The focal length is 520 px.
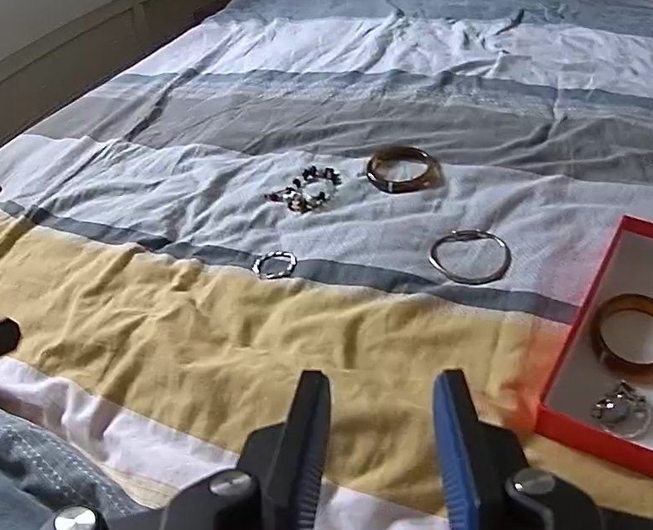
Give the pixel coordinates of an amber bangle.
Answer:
[639,340]

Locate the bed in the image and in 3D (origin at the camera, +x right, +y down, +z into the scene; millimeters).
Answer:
[219,356], at (-86, 73, 406)

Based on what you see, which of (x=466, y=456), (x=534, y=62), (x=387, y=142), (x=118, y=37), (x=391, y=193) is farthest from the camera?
(x=118, y=37)

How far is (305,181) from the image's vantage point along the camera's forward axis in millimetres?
582

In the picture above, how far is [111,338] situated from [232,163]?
291mm

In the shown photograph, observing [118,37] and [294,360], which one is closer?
[294,360]

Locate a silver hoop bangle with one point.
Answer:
[469,257]

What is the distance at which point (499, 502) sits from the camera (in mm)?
74

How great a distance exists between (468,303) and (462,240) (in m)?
0.083

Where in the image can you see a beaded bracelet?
(306, 191)

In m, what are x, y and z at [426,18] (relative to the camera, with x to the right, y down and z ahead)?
(0.209, -0.539, 1.028)

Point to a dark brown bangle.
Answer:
[403,170]

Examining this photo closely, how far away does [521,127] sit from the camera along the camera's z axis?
60.3 centimetres

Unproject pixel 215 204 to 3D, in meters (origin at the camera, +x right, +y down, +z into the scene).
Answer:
(-0.128, -0.068, 0.582)

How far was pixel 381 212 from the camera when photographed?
51.8 centimetres

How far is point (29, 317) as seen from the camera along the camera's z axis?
501 millimetres

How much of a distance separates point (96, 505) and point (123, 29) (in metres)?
1.835

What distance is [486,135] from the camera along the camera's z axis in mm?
597

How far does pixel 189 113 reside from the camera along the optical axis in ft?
2.634

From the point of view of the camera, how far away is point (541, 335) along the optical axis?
366 millimetres

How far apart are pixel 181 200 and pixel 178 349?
245 mm
